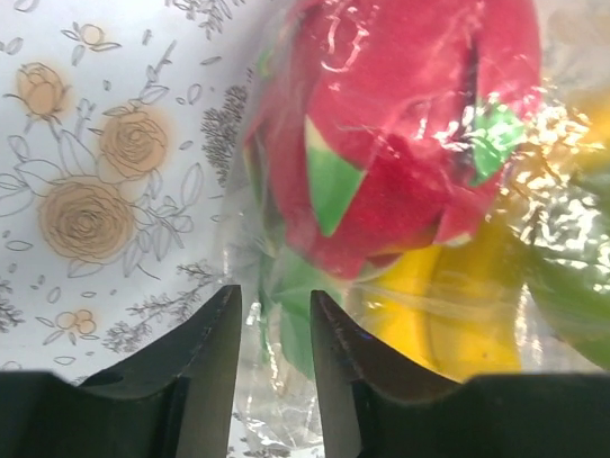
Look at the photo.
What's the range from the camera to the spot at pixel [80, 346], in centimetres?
20.8 cm
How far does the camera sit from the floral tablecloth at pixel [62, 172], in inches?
7.1 in
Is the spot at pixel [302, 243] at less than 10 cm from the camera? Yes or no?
no
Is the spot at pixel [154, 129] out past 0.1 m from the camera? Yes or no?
yes
